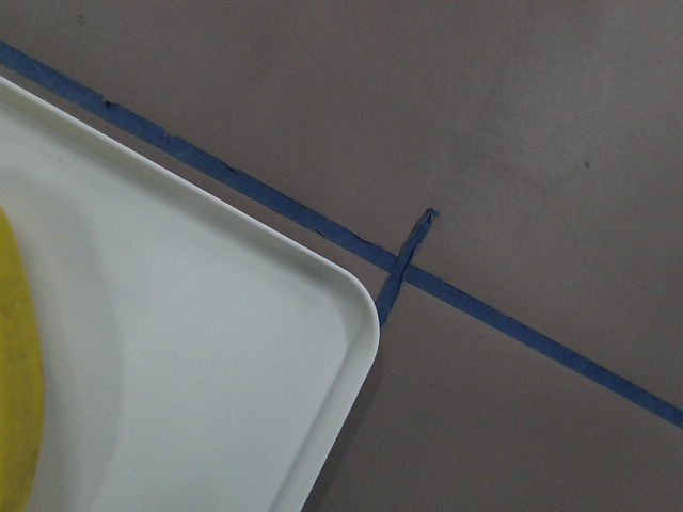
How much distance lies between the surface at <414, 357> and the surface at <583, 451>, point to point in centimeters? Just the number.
11.4
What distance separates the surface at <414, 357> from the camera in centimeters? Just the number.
25.9
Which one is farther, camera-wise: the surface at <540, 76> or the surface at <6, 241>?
surface at <540, 76>
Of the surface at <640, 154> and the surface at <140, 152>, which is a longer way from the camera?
surface at <640, 154>
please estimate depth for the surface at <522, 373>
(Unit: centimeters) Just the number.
27.3
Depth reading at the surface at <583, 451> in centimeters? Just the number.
27.8
